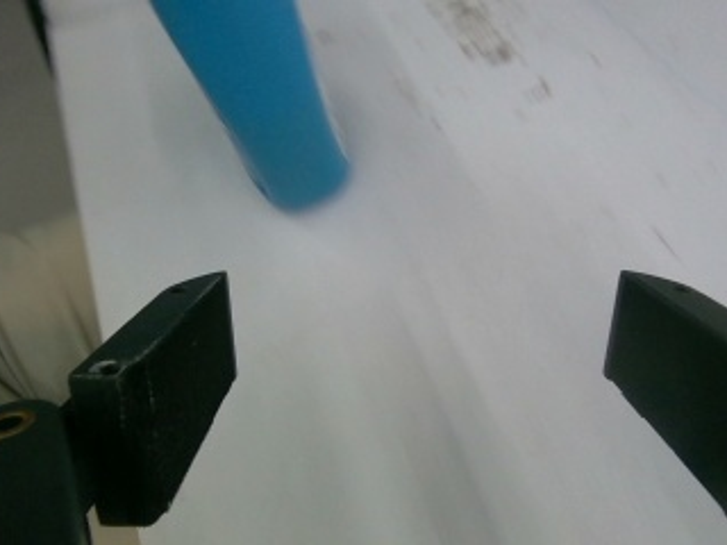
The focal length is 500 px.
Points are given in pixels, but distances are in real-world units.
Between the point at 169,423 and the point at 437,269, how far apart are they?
153mm

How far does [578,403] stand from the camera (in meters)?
0.179

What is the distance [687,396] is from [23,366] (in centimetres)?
43.8

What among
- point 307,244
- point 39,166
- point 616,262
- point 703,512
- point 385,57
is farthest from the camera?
point 39,166

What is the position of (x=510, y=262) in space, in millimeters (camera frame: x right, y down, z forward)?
(62, -4, 208)

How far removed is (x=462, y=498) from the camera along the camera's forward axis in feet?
0.568

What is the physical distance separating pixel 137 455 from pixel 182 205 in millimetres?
203

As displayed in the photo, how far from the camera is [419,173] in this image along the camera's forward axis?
9.28 inches

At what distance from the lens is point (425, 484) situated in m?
0.177

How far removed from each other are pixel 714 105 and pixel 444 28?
0.464ft

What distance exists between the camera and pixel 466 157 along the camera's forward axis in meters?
0.235

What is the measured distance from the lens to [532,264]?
0.206m

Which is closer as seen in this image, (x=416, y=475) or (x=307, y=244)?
(x=416, y=475)

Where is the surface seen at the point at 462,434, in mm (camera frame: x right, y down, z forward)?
(37, 60, 182)

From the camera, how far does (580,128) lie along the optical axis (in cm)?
23.1

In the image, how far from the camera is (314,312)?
0.703 feet

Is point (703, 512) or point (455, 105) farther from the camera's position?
point (455, 105)

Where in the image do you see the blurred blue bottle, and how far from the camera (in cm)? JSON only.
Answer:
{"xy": [257, 91], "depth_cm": 17.3}
